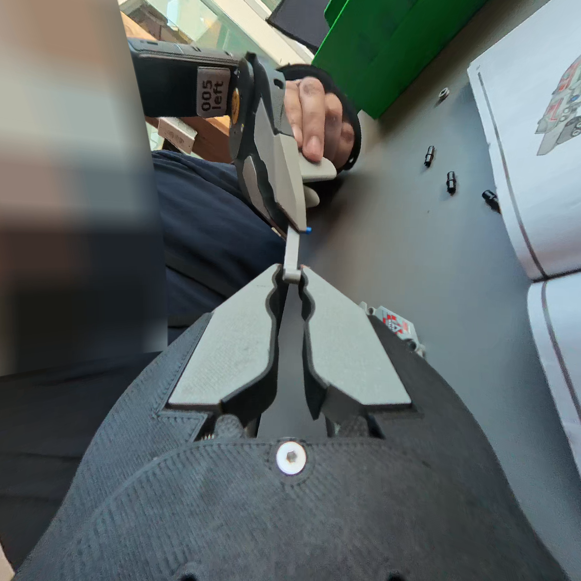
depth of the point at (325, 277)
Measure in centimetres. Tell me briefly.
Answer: In this image, the depth of the point at (325, 277) is roughly 26.2 cm.
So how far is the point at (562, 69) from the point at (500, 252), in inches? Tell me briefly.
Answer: As the crow flies, the point at (562, 69) to the point at (500, 252) is 4.2 in.
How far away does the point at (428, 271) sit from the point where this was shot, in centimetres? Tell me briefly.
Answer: In this image, the depth of the point at (428, 271) is roughly 15.9 cm.
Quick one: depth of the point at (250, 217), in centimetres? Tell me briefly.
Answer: Along the camera's viewing axis, the point at (250, 217) is 38.1 cm out.
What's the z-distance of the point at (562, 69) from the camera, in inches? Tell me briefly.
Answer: Along the camera's viewing axis, the point at (562, 69) is 5.2 in out.
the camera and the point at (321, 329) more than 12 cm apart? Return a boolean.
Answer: False
